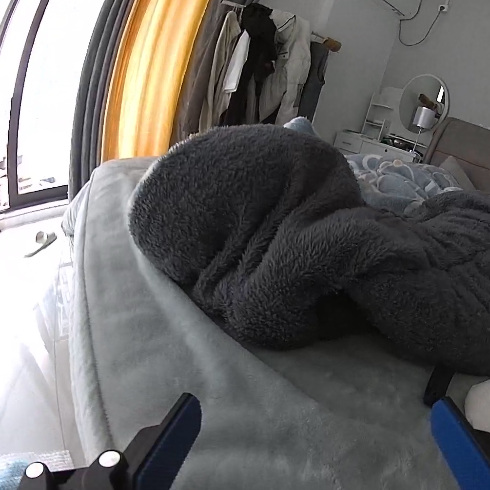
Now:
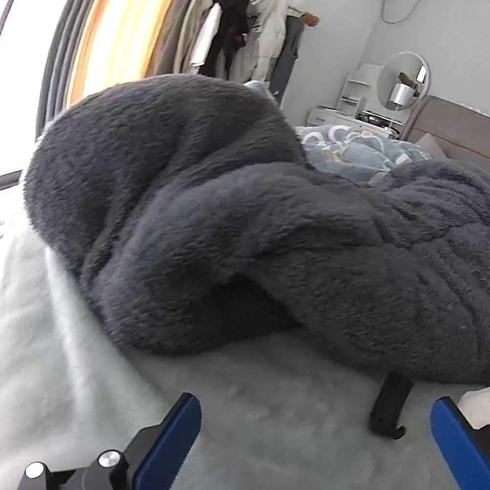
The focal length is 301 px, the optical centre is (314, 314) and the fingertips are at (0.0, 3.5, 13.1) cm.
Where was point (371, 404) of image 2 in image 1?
[424, 387]
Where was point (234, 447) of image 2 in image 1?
[337, 411]
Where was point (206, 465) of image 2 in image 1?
[323, 420]
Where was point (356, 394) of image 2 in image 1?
[413, 379]
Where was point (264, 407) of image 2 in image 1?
[351, 386]
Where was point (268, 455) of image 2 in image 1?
[359, 417]
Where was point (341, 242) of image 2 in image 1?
[408, 267]
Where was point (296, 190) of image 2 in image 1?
[380, 232]
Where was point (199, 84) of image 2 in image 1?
[290, 138]
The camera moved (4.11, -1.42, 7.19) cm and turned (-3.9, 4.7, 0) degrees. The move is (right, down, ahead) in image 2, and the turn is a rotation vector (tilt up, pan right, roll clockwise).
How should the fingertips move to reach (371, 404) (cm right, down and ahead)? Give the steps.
In image 1: (424, 387)
Lens distortion: small
Corrected for the turn = (424, 387) rotated by (3.9, -4.7, 0) degrees = (395, 364)
Parallax in y = 364 - 404 = -40 px
Pixels from centre = 364 - 314 = 50 px
Depth = (focal length * move down - pixels from centre * move ahead) / parallax = (301 * (-1.42) - 50 * 7.19) / (-40) = (-427.42 - 359.5) / (-40) = -786.92 / (-40) = 19.7 cm
Right of the camera ~ 3.9 cm
Down from the camera ~ 6.2 cm
From the fingertips = (right, down, depth) - fingertips = (3.9, 6.2, 19.7) - (0.0, 3.5, 13.1) = (3.9, 2.7, 6.6) cm
Would closing now pinch that exact spot? no
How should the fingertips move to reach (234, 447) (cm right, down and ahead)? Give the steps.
In image 1: (337, 411)
Lens distortion: too large to triangulate
Estimated depth ~ 14.0 cm
Right of the camera ~ -4.1 cm
Down from the camera ~ 6.8 cm
From the fingertips = (right, down, depth) - fingertips = (-4.1, 6.8, 14.0) - (0.0, 3.5, 13.1) = (-4.1, 3.3, 0.9) cm
Would closing now pinch that exact spot? no
